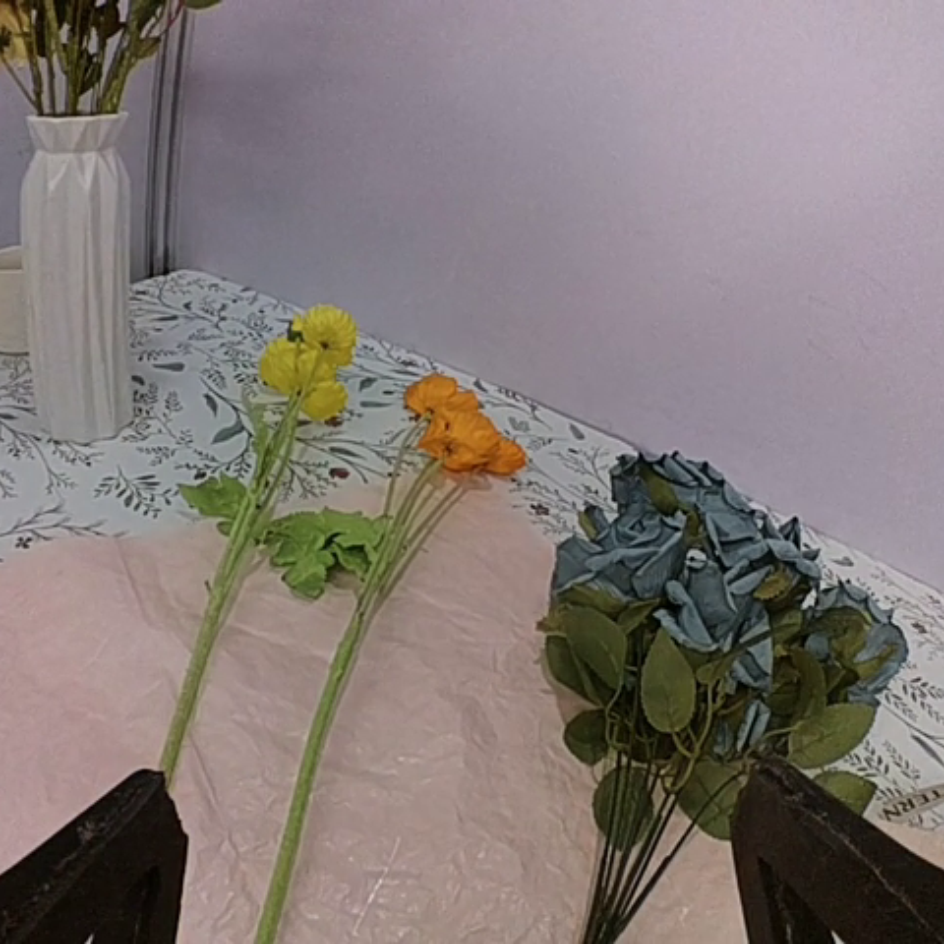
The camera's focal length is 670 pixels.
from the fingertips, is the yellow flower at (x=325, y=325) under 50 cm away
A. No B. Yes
B
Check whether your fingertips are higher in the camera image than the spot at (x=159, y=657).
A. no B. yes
A
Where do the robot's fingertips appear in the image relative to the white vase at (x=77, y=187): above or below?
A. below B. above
A
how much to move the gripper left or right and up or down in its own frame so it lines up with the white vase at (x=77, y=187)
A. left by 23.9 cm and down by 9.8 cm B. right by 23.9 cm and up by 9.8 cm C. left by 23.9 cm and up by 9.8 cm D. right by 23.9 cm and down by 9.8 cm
C
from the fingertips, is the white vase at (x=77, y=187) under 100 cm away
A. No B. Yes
B
